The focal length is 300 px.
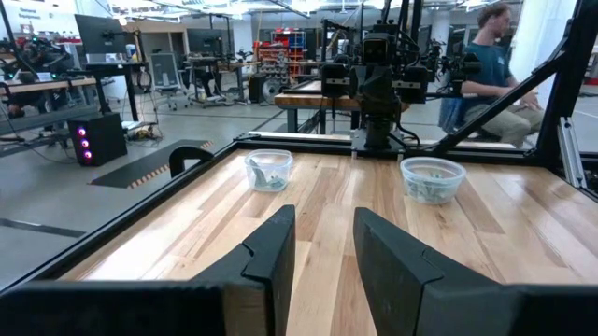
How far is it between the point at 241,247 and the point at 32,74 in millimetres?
3851

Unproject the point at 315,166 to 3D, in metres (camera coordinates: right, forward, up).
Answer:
(0.033, 0.693, 0.009)

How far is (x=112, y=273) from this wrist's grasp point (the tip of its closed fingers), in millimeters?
363

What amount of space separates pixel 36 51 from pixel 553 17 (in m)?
4.48

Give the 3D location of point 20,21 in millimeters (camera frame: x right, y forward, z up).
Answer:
(-3397, 3634, 1798)

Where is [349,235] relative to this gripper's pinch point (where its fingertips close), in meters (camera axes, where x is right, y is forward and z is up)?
(0.060, 0.321, -0.074)

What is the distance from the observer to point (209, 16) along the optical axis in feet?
16.88

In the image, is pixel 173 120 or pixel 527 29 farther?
pixel 173 120

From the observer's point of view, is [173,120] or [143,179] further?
[173,120]

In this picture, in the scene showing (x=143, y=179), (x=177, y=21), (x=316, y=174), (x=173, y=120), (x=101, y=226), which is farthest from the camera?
(x=177, y=21)

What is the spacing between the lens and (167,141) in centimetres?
391.6

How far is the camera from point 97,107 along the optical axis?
3.47 m

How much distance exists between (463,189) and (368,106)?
0.867 feet

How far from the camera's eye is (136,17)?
194.31 inches

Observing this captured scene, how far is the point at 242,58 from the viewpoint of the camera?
5.34 metres

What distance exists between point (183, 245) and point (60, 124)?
402.1 cm

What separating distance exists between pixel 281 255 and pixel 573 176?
73.4 centimetres

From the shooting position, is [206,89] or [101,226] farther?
[206,89]

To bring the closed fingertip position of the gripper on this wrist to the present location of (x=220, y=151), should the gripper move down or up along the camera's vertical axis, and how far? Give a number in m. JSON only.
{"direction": "up", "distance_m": 0.066}

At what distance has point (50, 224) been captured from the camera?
212.1 centimetres

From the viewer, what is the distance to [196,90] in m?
5.47

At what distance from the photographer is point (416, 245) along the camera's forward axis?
0.245ft

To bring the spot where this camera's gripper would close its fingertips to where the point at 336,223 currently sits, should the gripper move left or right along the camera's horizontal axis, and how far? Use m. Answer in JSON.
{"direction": "right", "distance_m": 0.045}

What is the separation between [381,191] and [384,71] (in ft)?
0.71

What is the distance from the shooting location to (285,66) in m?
5.17

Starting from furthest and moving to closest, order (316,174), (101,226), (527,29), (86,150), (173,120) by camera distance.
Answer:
(173,120)
(86,150)
(527,29)
(316,174)
(101,226)

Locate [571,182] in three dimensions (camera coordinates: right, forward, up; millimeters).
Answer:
(522, 577, -23)
